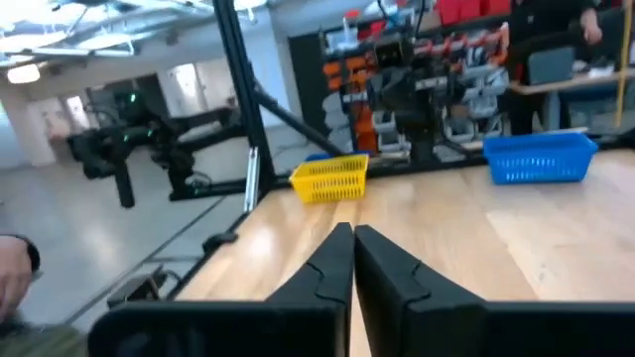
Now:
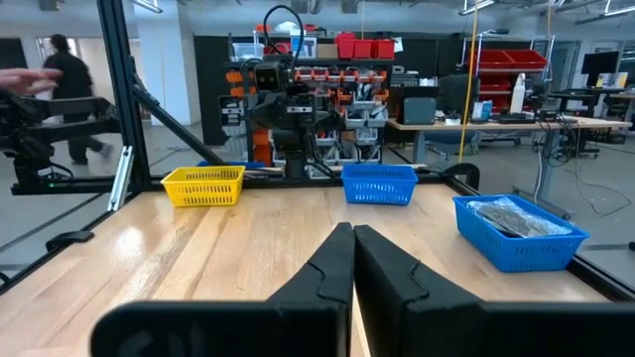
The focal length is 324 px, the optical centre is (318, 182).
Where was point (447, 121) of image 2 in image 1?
[593, 71]
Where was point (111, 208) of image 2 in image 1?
[247, 209]
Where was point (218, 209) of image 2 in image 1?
[348, 203]
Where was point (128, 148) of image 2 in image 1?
[254, 149]
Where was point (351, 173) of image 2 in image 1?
[496, 148]
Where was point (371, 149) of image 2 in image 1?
[489, 121]
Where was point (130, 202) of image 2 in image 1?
[262, 202]
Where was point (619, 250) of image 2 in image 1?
out of view
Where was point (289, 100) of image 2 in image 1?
[417, 74]
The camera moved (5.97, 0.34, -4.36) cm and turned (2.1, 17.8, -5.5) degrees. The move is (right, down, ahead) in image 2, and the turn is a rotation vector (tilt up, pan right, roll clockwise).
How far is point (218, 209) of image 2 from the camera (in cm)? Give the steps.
In image 1: (348, 203)
Lens distortion: small
Corrected for the turn = (348, 203) rotated by (-2.1, -17.8, 5.5) degrees = (243, 214)
Disparity in x = 243 - 218 = 25 px
Pixels from centre = 243 - 318 = -75 px
Depth = (focal length * move right - pixels from centre * move ahead) / disparity = (324 * 5.97 - (-75) * (-4.36)) / 25 = (1934.28 - 327) / 25 = 1607.28 / 25 = 64.3 cm
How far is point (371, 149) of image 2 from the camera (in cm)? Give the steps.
In image 1: (489, 121)
Lens distortion: small
Corrected for the turn = (489, 121) rotated by (-2.1, -17.8, 5.5) degrees = (379, 149)
Disparity in x = 379 - 371 = 8 px, too small to triangulate
Estimated depth ~ 236.7 cm
